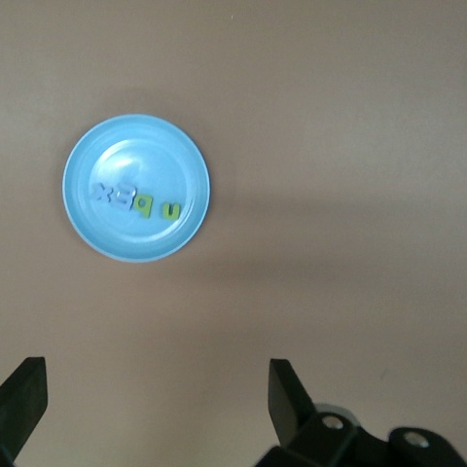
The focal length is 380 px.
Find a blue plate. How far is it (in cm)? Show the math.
Location: (135, 175)
Opposite edges: (63, 188), (209, 188)
Span in the image = 209 - 63 = 146 px
Physical span: about 19.8 cm
Depth = focal length * physical span / span in the image = 380 * 19.8 / 146 = 51.5 cm
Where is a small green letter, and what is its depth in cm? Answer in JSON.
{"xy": [142, 203], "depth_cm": 53.7}
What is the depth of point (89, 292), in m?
0.566
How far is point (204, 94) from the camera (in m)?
0.520
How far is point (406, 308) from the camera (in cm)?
60.4
